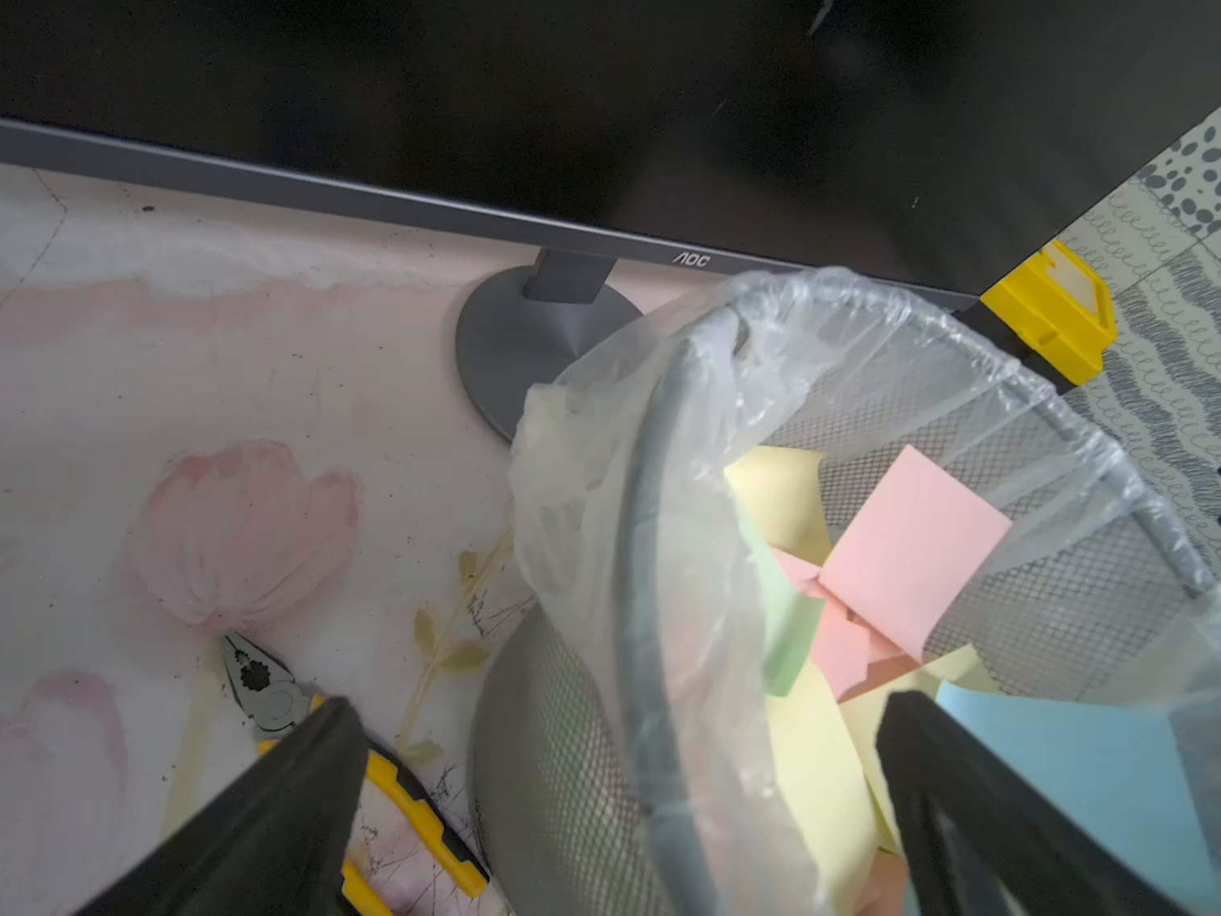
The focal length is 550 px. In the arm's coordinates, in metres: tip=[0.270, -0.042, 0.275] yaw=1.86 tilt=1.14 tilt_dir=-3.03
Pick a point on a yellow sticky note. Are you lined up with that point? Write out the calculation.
Yellow sticky note: pixel (815, 762)
Spot straight below the gripper: (444, 810)
Error right in the picture ≈ 0.109 m
Error up in the picture ≈ 0.008 m
Picture right, in the arm's axes = (cos(yaw), sin(yaw)) = (cos(1.86), sin(1.86)) = (-0.285, 0.958)
Picture up, in the arm's axes = (-sin(yaw), cos(yaw)) = (-0.958, -0.285)
Move = error right · picture right + error up · picture up = 0.109 · (-0.285, 0.958) + 0.008 · (-0.958, -0.285) = (-0.039, 0.102) m
New position = tip + move = (0.270, -0.042) + (-0.039, 0.102) = (0.231, 0.060) m
Length of the move = √((-0.039)² + 0.102²) = 0.109 m
Lined up (within 0.02 m)? 0.109 ≥ 0.02, so no
